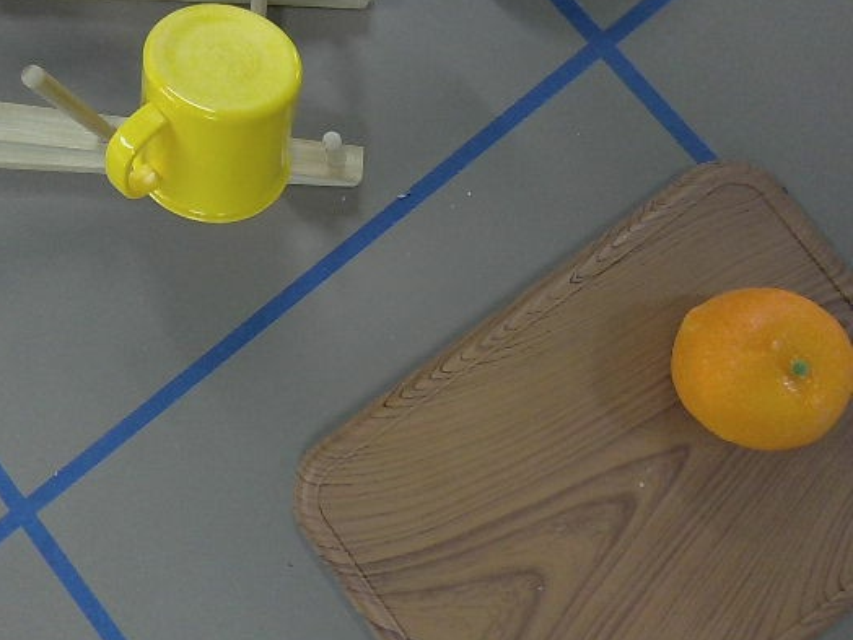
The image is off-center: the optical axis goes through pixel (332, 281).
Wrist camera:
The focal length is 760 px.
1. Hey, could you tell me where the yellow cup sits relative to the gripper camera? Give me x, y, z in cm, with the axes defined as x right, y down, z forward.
(-5.3, -5.5, 31.1)
